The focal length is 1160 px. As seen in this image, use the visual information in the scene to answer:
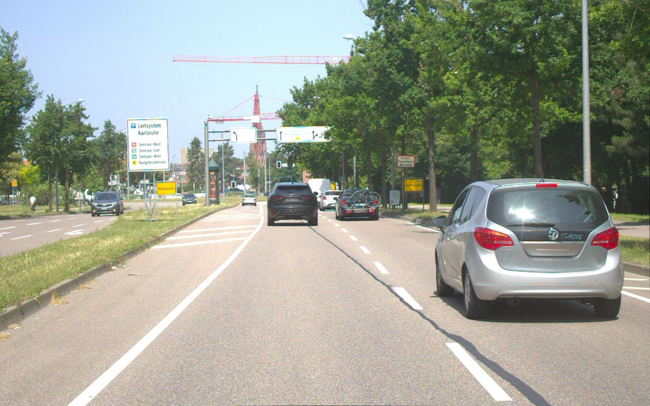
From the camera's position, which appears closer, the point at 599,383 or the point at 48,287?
the point at 599,383

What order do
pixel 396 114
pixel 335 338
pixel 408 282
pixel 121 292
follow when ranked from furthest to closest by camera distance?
pixel 396 114, pixel 408 282, pixel 121 292, pixel 335 338

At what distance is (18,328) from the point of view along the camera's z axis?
1210 cm

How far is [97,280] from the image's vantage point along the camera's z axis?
58.2 ft

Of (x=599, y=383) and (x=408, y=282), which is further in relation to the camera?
(x=408, y=282)

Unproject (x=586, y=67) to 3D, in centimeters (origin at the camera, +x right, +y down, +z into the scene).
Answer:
(731, -362, 3220)

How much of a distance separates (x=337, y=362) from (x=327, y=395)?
1.58 meters

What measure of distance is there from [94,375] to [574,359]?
413 centimetres

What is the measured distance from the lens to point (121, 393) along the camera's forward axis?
8.47 metres

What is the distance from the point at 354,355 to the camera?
10245 mm

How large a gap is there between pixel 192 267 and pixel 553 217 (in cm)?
1005

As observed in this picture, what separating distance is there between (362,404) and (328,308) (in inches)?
245

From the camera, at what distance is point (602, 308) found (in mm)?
12610

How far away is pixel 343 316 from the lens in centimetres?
1337

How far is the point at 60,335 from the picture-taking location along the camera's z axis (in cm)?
1168

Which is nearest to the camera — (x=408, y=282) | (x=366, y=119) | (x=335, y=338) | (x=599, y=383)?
(x=599, y=383)

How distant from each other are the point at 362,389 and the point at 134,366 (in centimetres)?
208

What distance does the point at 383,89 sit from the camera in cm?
5508

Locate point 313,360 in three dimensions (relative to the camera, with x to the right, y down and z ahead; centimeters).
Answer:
(-8, 138, 1002)

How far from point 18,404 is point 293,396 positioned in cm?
191

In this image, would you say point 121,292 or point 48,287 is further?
point 121,292

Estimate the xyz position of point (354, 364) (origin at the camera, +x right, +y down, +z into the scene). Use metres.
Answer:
(0.27, 1.40, 9.88)

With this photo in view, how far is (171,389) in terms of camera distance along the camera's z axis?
28.2 ft
